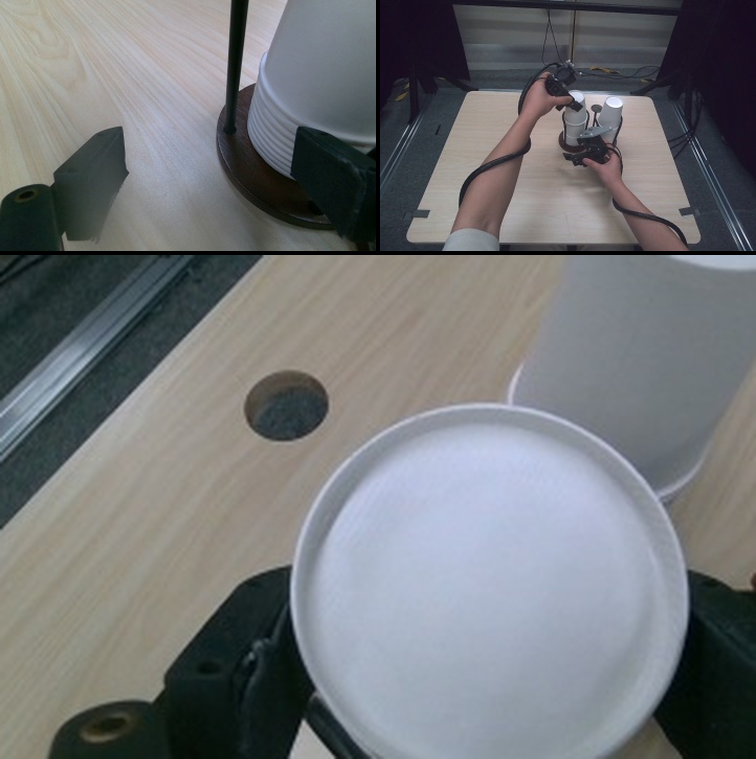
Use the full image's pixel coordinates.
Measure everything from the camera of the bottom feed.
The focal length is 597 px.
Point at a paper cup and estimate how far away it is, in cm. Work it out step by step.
Pixel: (483, 593)
Edge pixels: (306, 658), (675, 535)
Size in pixels = √((675 − 306)² + (658 − 535)²) = 389 px
Actual size ≈ 5.5 cm
Distance = focal length × actual size ÷ size in pixels = 597 × 5.5 ÷ 389 = 8.4 cm
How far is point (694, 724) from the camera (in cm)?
8.5
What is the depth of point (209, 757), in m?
0.07
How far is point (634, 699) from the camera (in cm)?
8.0
